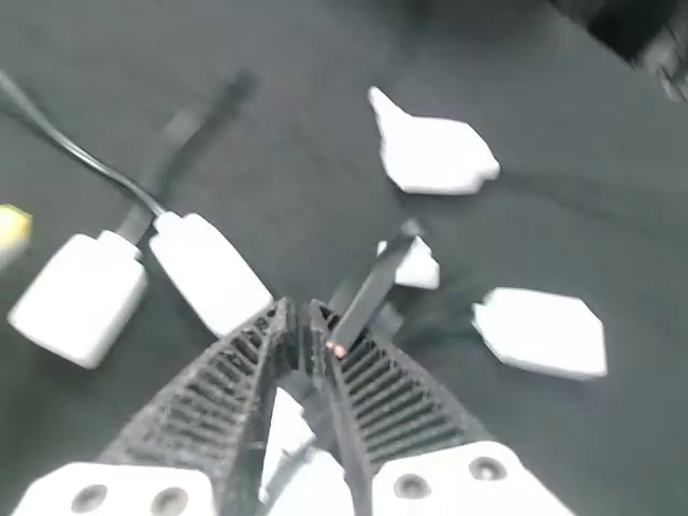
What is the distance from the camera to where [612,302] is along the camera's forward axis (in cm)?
27.5

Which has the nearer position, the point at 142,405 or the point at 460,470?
the point at 460,470

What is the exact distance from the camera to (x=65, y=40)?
0.282m

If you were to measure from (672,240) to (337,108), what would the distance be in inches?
8.63

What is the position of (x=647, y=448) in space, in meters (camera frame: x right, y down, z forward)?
(0.156, 0.100, 0.246)

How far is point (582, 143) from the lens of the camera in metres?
0.316

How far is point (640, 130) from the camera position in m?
0.328

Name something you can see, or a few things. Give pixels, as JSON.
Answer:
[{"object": "black cord", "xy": [371, 282]}]

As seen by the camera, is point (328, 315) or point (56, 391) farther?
point (56, 391)

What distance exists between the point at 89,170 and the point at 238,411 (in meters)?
0.209

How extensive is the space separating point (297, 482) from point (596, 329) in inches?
6.36

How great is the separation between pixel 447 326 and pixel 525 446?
6.7 cm

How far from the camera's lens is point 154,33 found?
11.53 inches

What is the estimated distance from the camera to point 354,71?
308mm

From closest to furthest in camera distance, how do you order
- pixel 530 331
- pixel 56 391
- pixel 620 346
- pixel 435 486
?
pixel 435 486, pixel 56 391, pixel 530 331, pixel 620 346

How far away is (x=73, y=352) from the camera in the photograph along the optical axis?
20.7 cm

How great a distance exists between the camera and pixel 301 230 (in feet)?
0.856

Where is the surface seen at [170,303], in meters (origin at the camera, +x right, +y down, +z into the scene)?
(-0.081, 0.026, 0.236)
